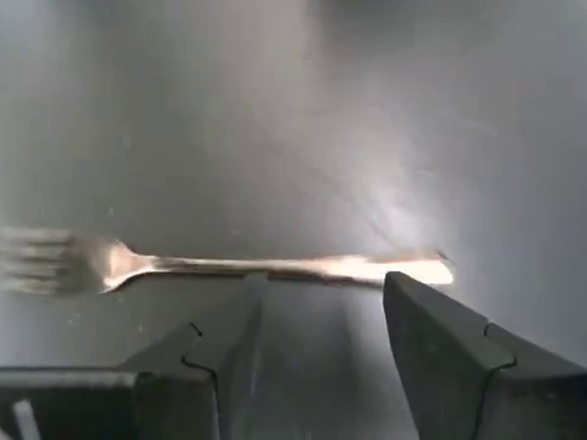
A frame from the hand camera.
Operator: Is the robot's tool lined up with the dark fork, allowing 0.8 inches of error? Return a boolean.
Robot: False
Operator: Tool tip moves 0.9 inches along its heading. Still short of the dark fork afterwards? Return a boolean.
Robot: True
